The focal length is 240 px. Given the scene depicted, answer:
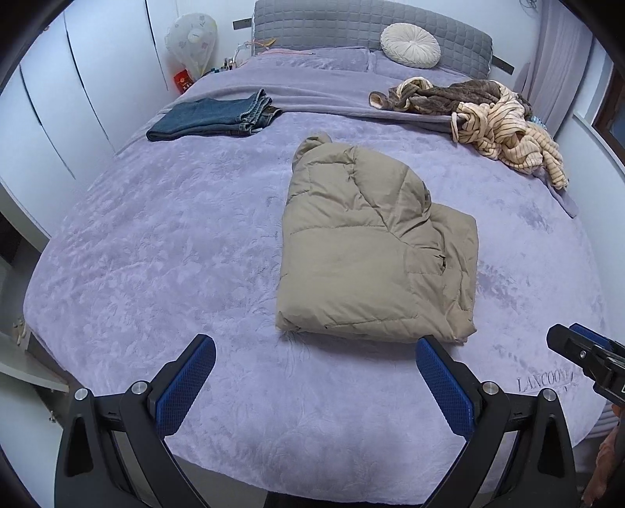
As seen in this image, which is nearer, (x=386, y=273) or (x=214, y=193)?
(x=386, y=273)

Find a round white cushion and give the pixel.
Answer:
[410,45]

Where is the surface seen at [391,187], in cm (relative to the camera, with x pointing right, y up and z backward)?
(11.3, 11.5, -32.7)

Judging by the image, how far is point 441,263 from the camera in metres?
0.282

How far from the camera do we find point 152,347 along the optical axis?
0.306 m

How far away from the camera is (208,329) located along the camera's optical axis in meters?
0.334

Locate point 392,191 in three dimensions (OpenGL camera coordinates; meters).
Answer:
(0.114, 0.109, -0.326)

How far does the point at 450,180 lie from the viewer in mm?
514

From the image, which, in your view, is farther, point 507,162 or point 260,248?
point 507,162

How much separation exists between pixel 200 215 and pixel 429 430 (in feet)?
1.806

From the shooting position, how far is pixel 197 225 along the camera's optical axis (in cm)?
43.7

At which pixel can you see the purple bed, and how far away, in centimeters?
[175,254], 40.7 centimeters

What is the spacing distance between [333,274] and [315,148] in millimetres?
243

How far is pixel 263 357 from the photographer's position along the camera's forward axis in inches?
12.55

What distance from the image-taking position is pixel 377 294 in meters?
0.263

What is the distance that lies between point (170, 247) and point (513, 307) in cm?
68.4

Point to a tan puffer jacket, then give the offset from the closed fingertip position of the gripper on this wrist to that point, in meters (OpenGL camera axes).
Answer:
[371,250], offset (0.071, 0.054, -0.160)

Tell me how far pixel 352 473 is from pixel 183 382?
0.910 feet

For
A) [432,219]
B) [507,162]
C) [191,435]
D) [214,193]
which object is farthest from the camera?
[507,162]

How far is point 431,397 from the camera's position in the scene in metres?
0.282
